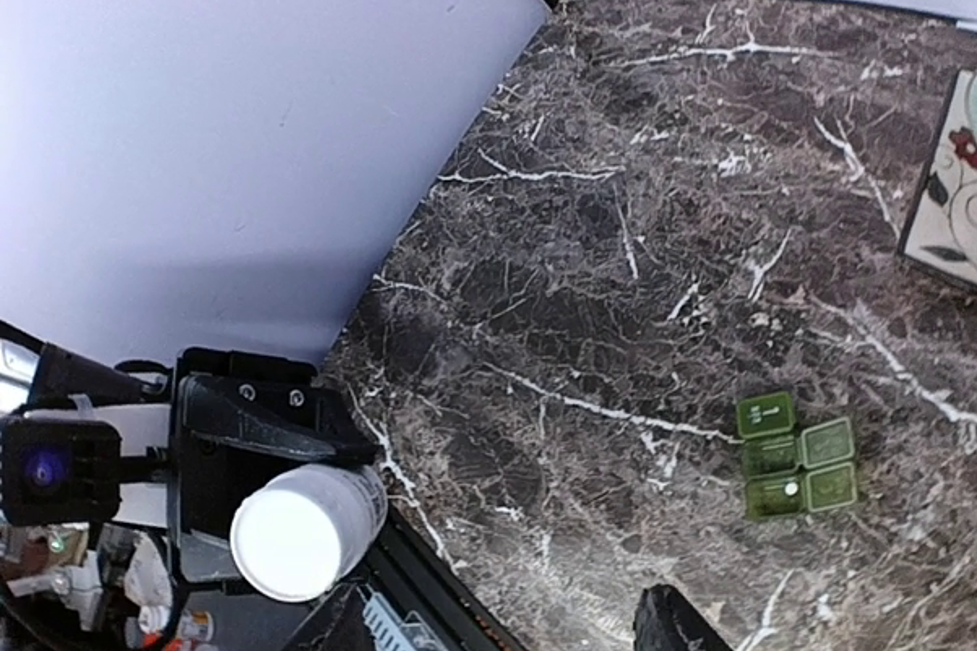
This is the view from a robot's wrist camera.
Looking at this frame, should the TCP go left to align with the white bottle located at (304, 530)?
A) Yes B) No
A

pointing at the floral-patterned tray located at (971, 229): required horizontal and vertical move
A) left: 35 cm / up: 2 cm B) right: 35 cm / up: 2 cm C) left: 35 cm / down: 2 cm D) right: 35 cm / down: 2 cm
B

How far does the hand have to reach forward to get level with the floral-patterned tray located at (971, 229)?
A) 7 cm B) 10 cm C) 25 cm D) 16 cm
C

